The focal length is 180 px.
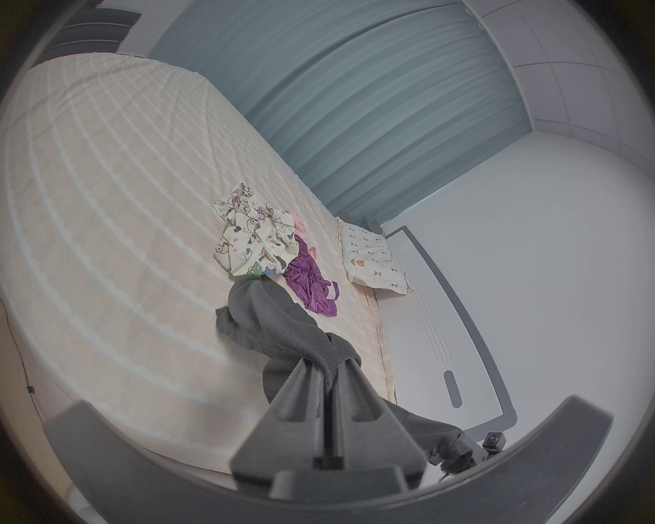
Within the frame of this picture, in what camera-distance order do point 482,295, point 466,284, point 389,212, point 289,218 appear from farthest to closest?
point 389,212 > point 466,284 > point 482,295 > point 289,218

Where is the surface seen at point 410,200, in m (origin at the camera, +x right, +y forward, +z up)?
(0.846, 1.628, 0.623)

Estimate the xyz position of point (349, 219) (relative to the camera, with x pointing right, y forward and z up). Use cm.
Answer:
(22.3, 174.2, 42.2)

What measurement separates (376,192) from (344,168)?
39.1cm

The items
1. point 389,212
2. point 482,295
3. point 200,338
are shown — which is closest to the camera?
point 200,338

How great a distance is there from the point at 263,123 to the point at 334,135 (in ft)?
2.05

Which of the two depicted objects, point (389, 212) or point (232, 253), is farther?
point (389, 212)

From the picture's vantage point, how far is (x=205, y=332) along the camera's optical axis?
26.1cm

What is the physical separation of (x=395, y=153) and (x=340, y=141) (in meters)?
0.50

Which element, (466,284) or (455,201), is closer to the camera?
(466,284)

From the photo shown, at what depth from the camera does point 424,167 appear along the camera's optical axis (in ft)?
4.67

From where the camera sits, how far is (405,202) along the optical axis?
164.6 centimetres

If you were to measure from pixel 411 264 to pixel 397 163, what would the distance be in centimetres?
97.6

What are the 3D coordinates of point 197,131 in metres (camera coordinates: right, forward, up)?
(-0.488, 0.478, 0.493)

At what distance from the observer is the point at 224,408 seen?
8.22 inches

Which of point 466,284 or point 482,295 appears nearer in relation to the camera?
point 482,295

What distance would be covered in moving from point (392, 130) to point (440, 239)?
3.326 feet

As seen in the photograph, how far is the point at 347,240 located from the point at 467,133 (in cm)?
161.7

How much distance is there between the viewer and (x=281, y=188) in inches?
33.49

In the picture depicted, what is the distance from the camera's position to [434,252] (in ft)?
3.51

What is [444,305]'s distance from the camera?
77.6 cm

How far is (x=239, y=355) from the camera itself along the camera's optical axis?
0.29 m

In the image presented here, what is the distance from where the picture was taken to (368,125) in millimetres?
1245
